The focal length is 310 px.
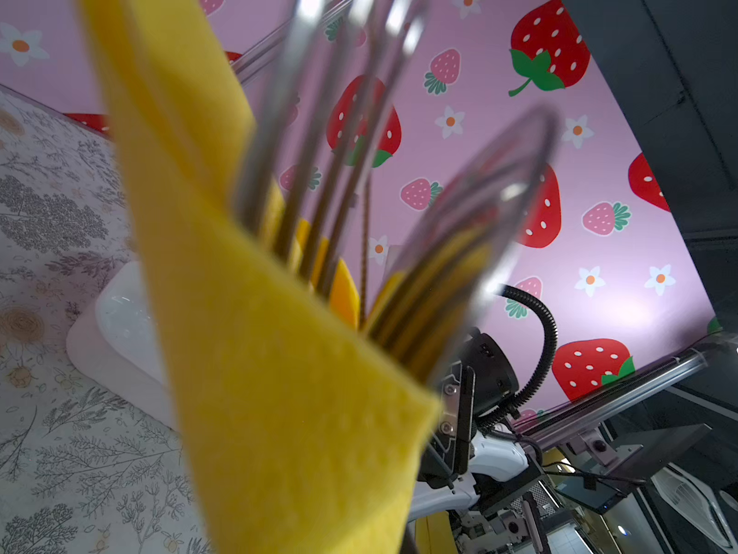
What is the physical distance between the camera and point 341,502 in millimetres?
62

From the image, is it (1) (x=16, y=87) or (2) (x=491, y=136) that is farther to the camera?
(2) (x=491, y=136)

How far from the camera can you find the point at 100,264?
0.43 metres

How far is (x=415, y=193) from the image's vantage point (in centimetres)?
70.9

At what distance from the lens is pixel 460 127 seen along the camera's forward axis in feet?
2.29

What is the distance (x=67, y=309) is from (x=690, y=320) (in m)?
1.12

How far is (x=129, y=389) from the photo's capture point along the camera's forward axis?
0.34m

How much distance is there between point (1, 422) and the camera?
248mm

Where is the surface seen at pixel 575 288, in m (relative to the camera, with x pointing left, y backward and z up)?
(-0.452, -0.702, -0.026)

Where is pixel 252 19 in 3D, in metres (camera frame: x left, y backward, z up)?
(0.235, -0.632, 0.480)

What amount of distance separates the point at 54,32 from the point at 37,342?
1.457ft

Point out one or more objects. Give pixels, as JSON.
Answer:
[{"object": "white oblong tray", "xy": [116, 326]}, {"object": "spoon bowl", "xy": [476, 225]}]

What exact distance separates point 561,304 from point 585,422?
243mm

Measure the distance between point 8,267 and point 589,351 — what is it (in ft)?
3.23

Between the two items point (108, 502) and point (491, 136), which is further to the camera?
point (491, 136)

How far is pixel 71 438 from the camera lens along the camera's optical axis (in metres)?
0.29

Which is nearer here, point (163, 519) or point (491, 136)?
point (163, 519)

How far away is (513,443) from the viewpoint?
1.442 feet
